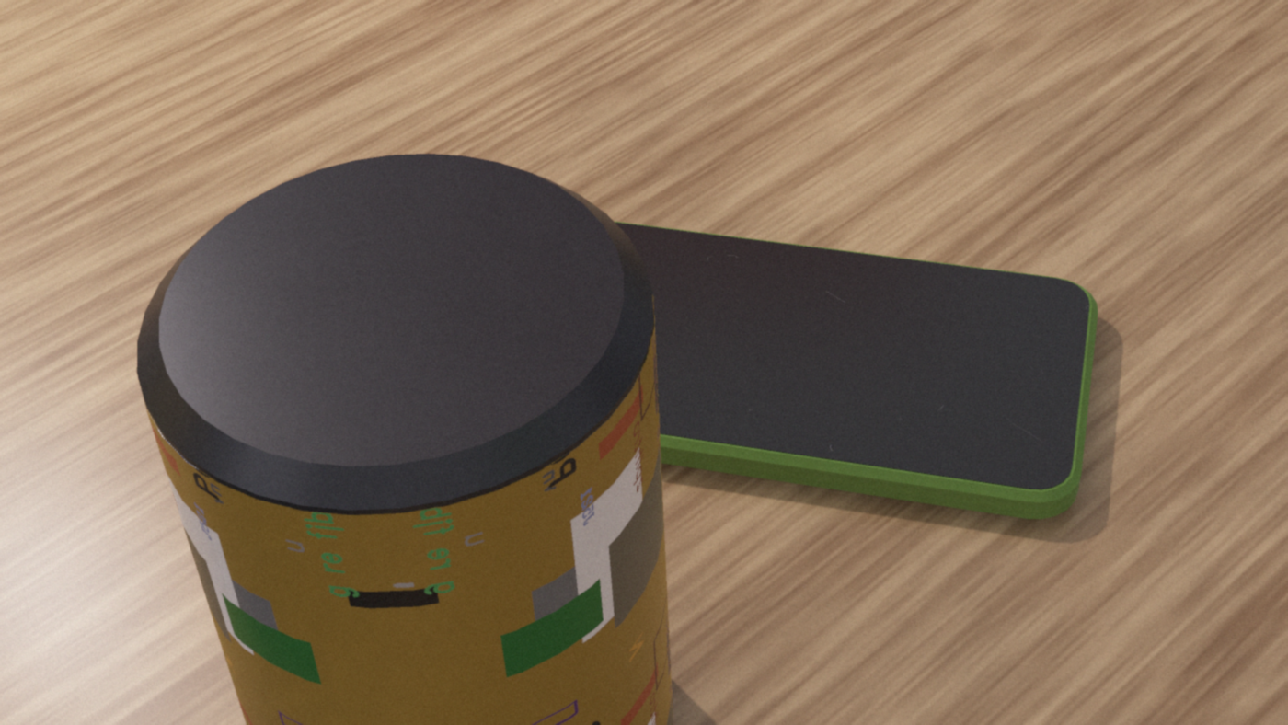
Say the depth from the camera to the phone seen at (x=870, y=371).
Approx. 39.6 centimetres

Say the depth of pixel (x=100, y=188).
Approx. 46.5 centimetres

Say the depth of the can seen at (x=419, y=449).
Approx. 24.4 centimetres

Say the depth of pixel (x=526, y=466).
Approx. 24.6 centimetres

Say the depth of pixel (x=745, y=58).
Approx. 49.4 centimetres

